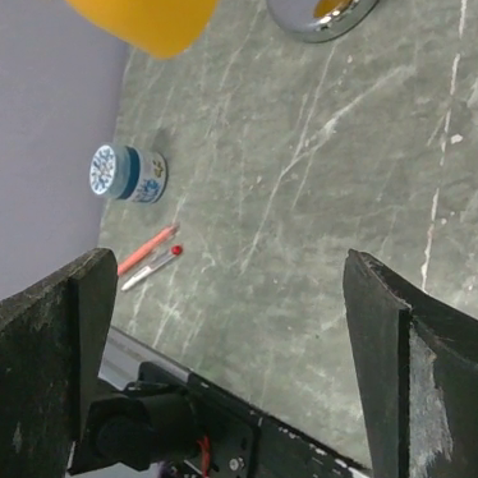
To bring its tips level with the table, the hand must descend 0.274 m.
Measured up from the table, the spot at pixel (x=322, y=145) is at 0.000 m.
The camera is 0.372 m above the table.
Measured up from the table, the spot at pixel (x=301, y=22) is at 0.016 m.
